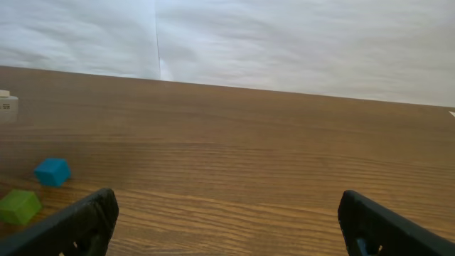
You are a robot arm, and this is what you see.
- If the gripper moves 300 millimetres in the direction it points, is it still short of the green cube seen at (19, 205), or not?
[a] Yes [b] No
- [b] No
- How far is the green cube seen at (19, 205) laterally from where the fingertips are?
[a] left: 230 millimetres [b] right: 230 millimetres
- [a] left: 230 millimetres
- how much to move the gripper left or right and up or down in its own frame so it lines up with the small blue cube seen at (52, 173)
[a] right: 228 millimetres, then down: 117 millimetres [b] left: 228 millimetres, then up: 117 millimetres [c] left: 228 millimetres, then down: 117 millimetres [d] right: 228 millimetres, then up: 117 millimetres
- [c] left: 228 millimetres, then down: 117 millimetres
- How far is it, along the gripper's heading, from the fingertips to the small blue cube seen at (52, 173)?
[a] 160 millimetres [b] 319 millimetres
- [a] 160 millimetres
